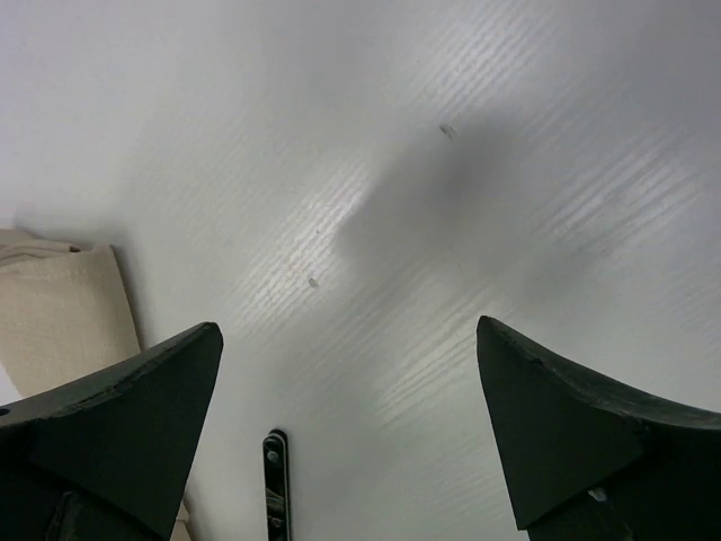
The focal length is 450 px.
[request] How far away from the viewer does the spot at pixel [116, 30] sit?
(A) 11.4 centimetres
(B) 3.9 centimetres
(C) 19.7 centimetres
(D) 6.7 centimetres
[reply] C
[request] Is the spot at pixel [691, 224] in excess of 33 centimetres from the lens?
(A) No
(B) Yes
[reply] A
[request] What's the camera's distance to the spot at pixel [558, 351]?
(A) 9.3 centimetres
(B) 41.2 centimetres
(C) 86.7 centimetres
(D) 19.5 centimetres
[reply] D
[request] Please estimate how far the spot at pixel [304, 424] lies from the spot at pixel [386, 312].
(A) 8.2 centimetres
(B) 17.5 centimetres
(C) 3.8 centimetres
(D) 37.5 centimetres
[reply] A
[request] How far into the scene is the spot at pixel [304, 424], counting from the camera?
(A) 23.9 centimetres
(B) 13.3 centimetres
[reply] A
